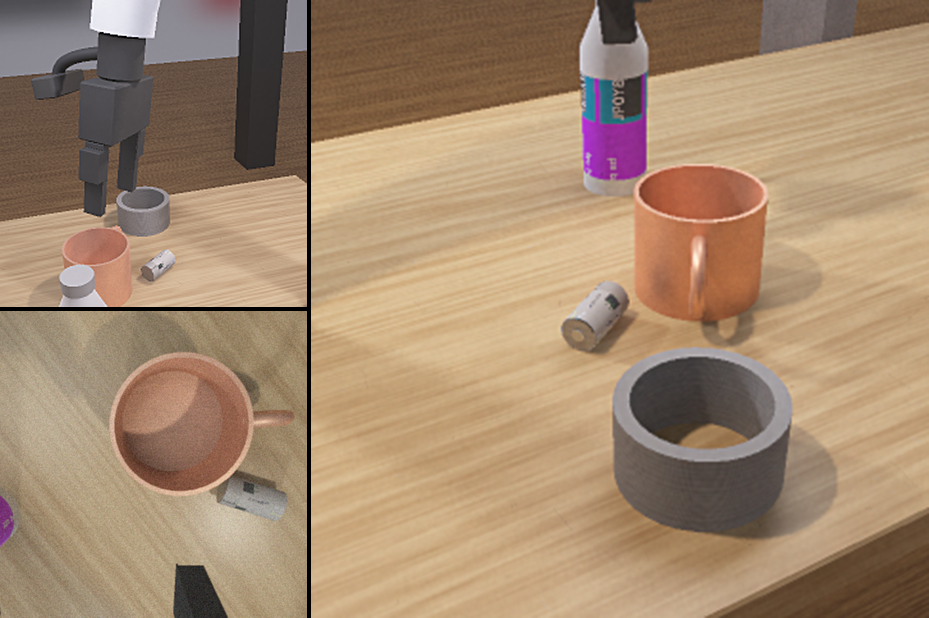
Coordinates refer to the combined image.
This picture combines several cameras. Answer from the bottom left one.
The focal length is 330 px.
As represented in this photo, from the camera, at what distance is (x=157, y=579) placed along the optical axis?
311mm

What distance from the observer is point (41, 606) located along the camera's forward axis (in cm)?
31.3

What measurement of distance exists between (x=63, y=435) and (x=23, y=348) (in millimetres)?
82

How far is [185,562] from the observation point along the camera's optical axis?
309mm

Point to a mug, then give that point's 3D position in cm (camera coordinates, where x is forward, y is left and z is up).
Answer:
[185,424], at (28.4, -2.7, 3.5)

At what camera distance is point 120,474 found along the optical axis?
0.29 metres

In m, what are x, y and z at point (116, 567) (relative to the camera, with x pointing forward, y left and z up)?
(0.308, 0.035, -0.098)

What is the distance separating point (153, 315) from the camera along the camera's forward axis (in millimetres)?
273

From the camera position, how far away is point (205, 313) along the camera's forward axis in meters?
0.27

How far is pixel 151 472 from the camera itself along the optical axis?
0.862 feet

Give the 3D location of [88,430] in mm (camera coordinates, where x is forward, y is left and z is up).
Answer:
(287, 58, 31)

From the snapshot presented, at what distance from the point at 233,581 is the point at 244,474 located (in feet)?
0.33

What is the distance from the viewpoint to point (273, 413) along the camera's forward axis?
8.77 inches

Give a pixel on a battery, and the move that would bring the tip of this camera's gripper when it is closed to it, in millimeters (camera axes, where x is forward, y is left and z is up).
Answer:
(252,498), offset (153, -103, 19)
